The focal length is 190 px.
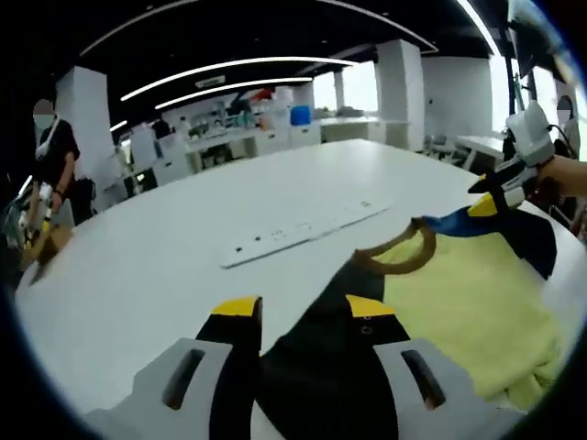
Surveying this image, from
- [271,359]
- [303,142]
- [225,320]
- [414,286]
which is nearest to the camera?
[225,320]

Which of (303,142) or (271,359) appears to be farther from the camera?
(303,142)

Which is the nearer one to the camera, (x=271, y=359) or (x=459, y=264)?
(x=271, y=359)

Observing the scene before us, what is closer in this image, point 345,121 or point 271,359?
point 271,359

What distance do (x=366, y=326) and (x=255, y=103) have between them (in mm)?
6301

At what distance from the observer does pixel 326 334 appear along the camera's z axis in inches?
5.95

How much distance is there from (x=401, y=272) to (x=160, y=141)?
7.369 feet

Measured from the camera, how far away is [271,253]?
0.866ft

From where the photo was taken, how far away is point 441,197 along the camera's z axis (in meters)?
0.347

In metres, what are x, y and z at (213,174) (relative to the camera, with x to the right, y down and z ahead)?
(-0.329, -0.155, 0.661)

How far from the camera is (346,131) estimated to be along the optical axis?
2916 millimetres

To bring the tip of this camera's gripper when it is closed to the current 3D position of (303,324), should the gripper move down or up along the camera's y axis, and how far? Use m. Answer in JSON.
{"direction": "down", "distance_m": 0.052}

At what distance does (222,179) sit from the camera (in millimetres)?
591

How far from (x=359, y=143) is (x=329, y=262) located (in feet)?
2.638

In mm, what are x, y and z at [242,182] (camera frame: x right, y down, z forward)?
(-167, -95, 530)

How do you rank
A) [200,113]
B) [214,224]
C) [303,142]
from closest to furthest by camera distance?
[214,224]
[303,142]
[200,113]

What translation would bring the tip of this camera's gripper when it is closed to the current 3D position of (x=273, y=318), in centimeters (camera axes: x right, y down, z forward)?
(-2.5, 5.2, 5.0)

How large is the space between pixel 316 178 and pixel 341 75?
19.893 ft

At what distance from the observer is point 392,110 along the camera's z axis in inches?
134.34

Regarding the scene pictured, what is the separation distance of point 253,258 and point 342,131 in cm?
319.2

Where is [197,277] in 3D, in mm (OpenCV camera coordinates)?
(-141, 83, 229)

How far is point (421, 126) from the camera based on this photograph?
3273 millimetres

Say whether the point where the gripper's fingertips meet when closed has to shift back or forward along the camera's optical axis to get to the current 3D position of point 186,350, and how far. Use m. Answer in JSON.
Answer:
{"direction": "back", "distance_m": 0.073}

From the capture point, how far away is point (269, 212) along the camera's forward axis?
363 millimetres

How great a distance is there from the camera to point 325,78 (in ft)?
16.772

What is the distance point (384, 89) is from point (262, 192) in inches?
173.99

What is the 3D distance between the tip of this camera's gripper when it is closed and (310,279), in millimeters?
96
